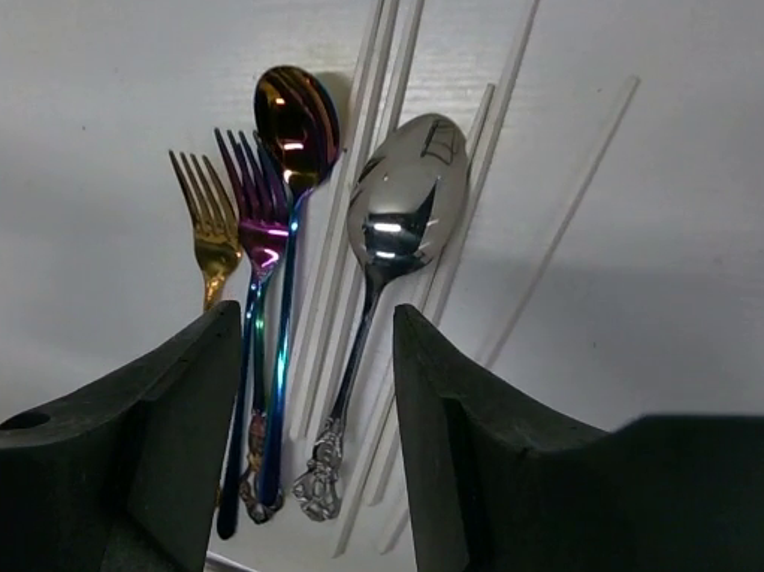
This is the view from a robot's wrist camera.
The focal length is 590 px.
Q1. Please find the distance between the iridescent spoon seen at <296, 118> and the gripper's fingertips. (in metres) Digits only.
A1. 0.109

Q2. how much further forward from fingertips to the silver spoon seen at <408, 194>
(in metres) Digits only.
A2. 0.088

Q3. Should you shift left or right to be lined up with the silver spoon seen at <408, 194>?
A3. right

